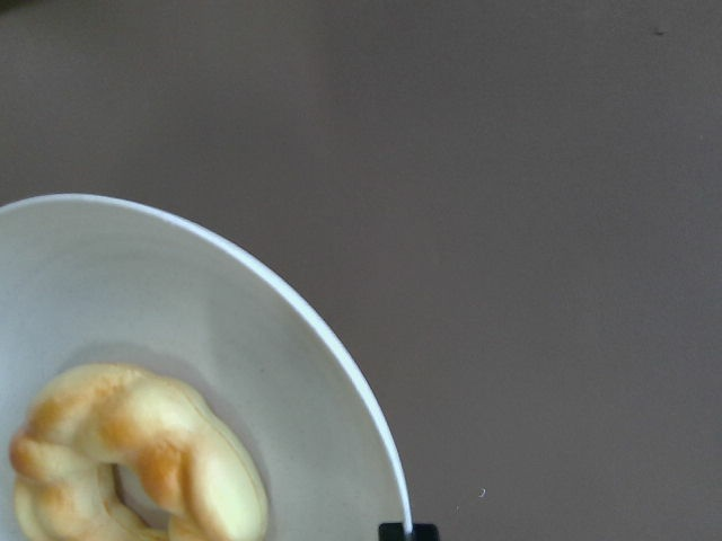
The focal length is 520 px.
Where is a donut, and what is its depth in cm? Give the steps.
Location: (98, 417)
Edges: (9, 452), (247, 452)
Apparent span = 247 − 9 = 238 px
Physical span ≈ 8.7 cm
Distance from the camera = focal length × physical span / apparent span = 520 × 8.7 / 238 = 19.0 cm
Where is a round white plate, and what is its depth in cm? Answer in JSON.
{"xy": [108, 278], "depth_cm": 19.5}
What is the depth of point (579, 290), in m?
0.259
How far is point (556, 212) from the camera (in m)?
0.262
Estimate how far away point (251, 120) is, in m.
0.315
